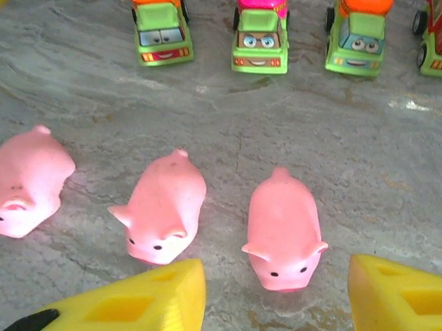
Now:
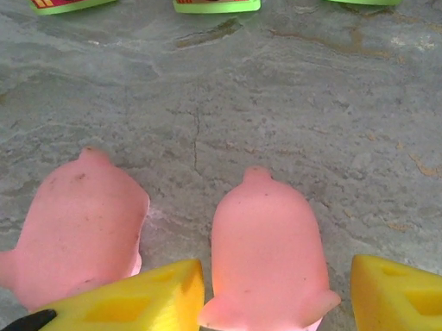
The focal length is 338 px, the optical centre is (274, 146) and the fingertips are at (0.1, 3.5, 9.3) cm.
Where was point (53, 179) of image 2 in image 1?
[156, 165]
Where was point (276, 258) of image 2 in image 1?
[290, 219]
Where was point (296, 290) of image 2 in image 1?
[302, 240]
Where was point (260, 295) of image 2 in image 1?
[279, 240]
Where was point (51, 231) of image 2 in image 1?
[153, 195]
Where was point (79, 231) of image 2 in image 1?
[170, 196]
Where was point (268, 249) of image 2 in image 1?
[286, 214]
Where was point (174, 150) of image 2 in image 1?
[223, 159]
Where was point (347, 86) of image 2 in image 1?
[340, 126]
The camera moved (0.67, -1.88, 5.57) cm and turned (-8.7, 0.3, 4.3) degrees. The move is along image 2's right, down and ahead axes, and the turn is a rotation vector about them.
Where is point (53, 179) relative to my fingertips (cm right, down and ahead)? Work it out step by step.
Match in image 1: (156, 165)
Lens distortion: small
Corrected for the turn = (156, 165) rotated by (8.7, -0.3, -4.3) degrees = (154, 123)
Disparity in x = 154 - 53 = 101 px
Pixels from centre = 154 - 274 = -120 px
Depth = (focal length * move right - pixels from centre * move ahead) / disparity = (338 * 0.67 - (-120) * 5.57) / 101 = (226.46 - (-668.4)) / 101 = 894.86 / 101 = 8.9 cm
Right of the camera = (x - centre x) * depth / focal length = (53 - 274) * 8.9 / 338 = -5.8 cm
Down from the camera = (y - centre y) * depth / focal length = (179 - 146) * 8.9 / 338 = 0.9 cm
From the fingertips = (right, down, depth) - fingertips = (-5.8, 0.9, 8.9) - (0.1, 3.5, 9.3) = (-5.9, -2.6, -0.4) cm
Between the fingers? no
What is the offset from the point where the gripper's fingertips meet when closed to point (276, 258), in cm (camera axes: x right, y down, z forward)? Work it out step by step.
Match in image 1: (290, 219)
Lens distortion: small
Corrected for the turn = (290, 219) rotated by (8.7, -0.3, -4.3) degrees = (291, 165)
Disparity in y = 165 - 258 = -93 px
Pixels from centre = 165 - 146 = 19 px
Depth = (focal length * move down - pixels from centre * move ahead) / disparity = (338 * (-1.88) - 19 * 5.57) / (-93) = (-635.44 - 105.83) / (-93) = -741.27 / (-93) = 8.0 cm
Right of the camera = (x - centre x) * depth / focal length = (276 - 274) * 8.0 / 338 = 0.0 cm
Down from the camera = (y - centre y) * depth / focal length = (258 - 146) * 8.0 / 338 = 2.7 cm
From the fingertips = (right, down, depth) - fingertips = (0.0, 2.7, 8.0) - (0.1, 3.5, 9.3) = (-0.1, -0.8, -1.3) cm
Between the fingers? maybe
